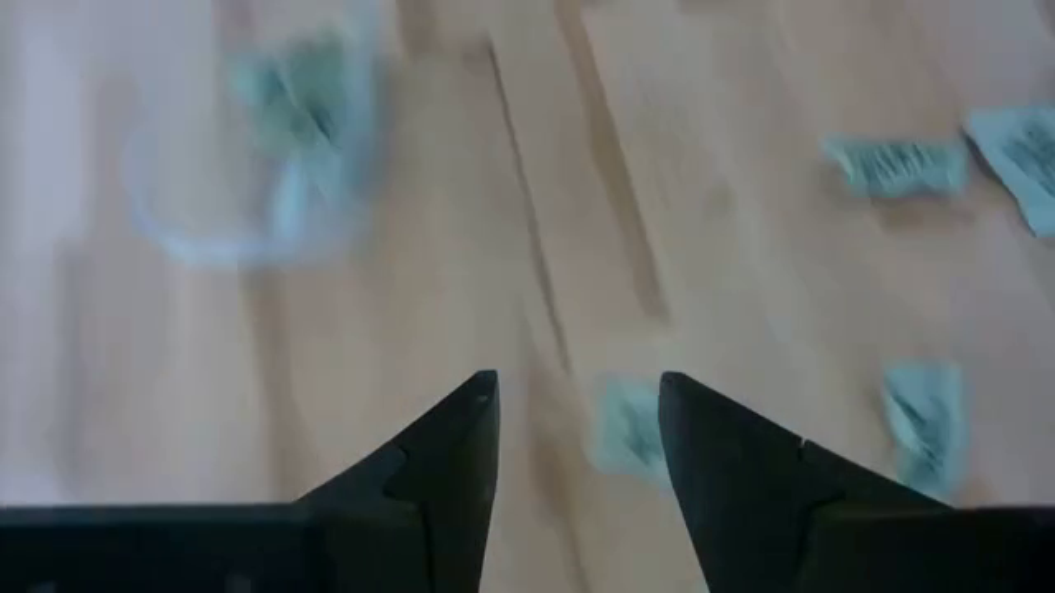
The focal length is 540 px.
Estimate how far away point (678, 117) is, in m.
0.230
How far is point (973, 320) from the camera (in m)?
0.193
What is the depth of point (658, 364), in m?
0.207
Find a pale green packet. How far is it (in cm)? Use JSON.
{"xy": [892, 167], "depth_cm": 20.3}
